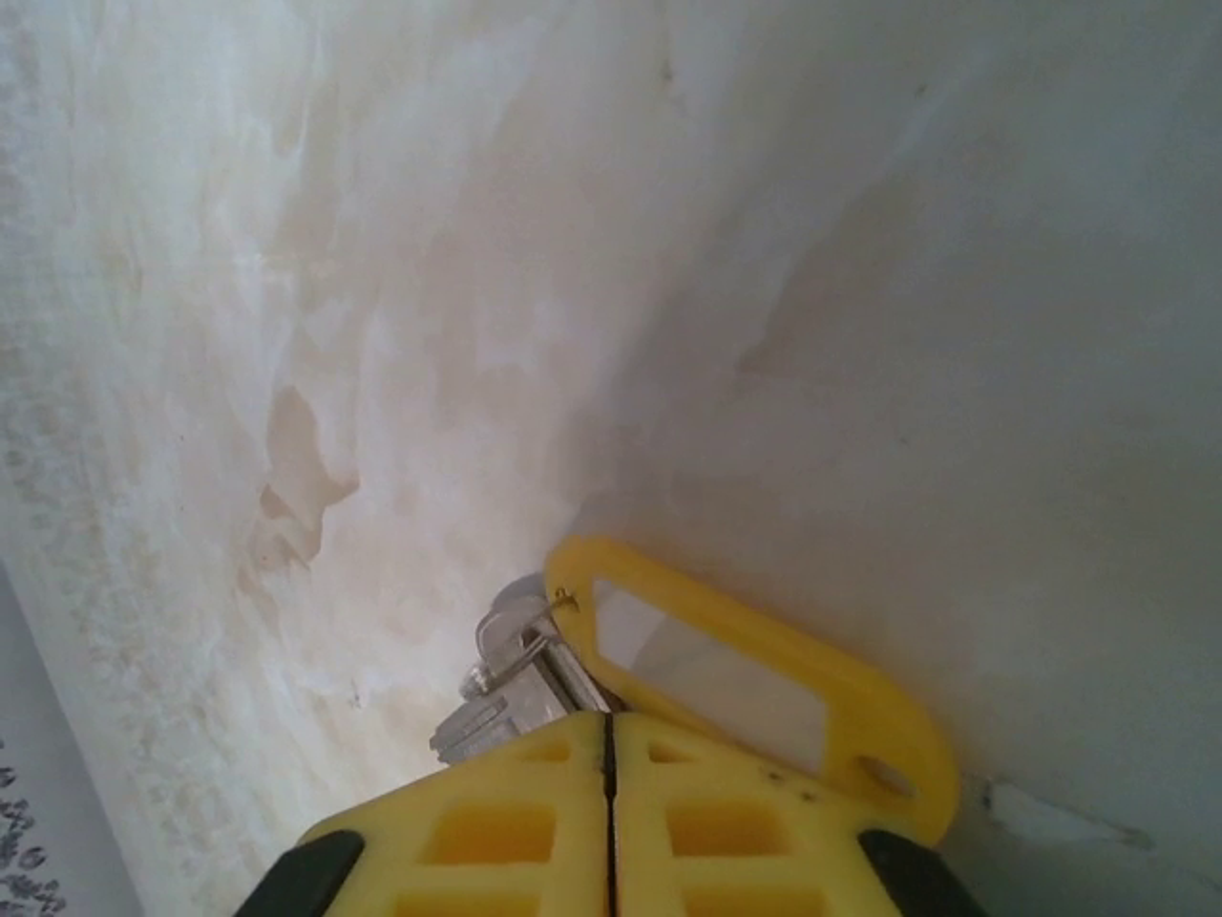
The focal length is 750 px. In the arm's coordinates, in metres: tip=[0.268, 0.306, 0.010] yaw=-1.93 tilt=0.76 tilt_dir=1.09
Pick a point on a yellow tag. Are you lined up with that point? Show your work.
Yellow tag: pixel (716, 671)
Where the gripper would land if lowered vertically: (627, 742)
Error right in the picture ≈ 0.013 m
Error up in the picture ≈ 0.019 m
Picture right, in the arm's axes = (cos(yaw), sin(yaw)) = (cos(-1.93), sin(-1.93)) = (-0.352, -0.936)
Picture up, in the arm's axes = (-sin(yaw), cos(yaw)) = (0.936, -0.352)
Move = error right * picture right + error up * picture up = 0.013 * (-0.352, -0.936) + 0.019 * (0.936, -0.352) = (0.013, -0.019) m
Goal = tip + move = (0.268, 0.306) + (0.013, -0.019) = (0.281, 0.287) m
Distance to move = sqrt(0.013^2 + (-0.019)^2) = 0.023 m
Lined up (within 0.02 m)? 0.023 >= 0.02, so no
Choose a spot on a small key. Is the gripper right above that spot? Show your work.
Small key: pixel (499, 669)
Where the gripper would land if lowered vertically: (627, 742)
Error right in the picture ≈ -0.023 m
Error up in the picture ≈ 0.001 m
Picture right, in the arm's axes = (cos(yaw), sin(yaw)) = (cos(-1.93), sin(-1.93)) = (-0.352, -0.936)
Picture up, in the arm's axes = (-sin(yaw), cos(yaw)) = (0.936, -0.352)
Move = error right * picture right + error up * picture up = -0.023 * (-0.352, -0.936) + 0.001 * (0.936, -0.352) = (0.009, 0.021) m
Goal = tip + move = (0.268, 0.306) + (0.009, 0.021) = (0.277, 0.327) m
Distance to move = sqrt(0.009^2 + 0.021^2) = 0.023 m
Lined up (within 0.02 m)? 0.023 >= 0.02, so no
